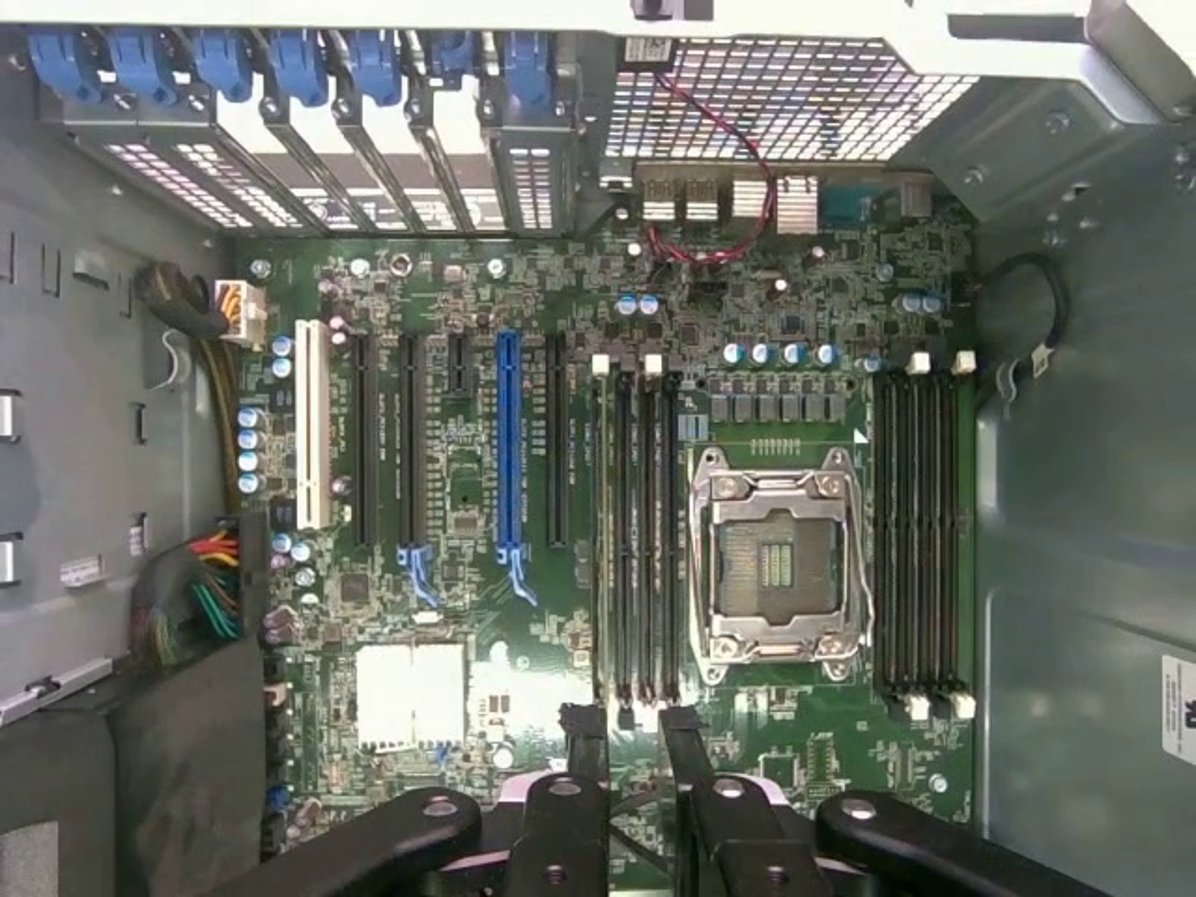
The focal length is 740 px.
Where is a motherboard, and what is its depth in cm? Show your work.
Position in the image: (563, 471)
Edges: (274, 542), (972, 515)
Apparent size = √((972 − 274)² + (542 − 515)²) = 699 px
Physical size ≈ 30.6 cm
Depth = focal length × physical size / apparent size = 740 × 30.6 / 699 = 32.4 cm
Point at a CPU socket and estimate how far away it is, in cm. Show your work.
Position in the image: (778, 578)
Edges: (778, 470), (781, 661)
Apparent size = √((781 − 778)² + (661 − 470)²) = 191 px
Physical size ≈ 8.4 cm
Depth = focal length × physical size / apparent size = 740 × 8.4 / 191 = 32.5 cm
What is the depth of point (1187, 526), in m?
0.22
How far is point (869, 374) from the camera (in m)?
0.33
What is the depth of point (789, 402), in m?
0.32
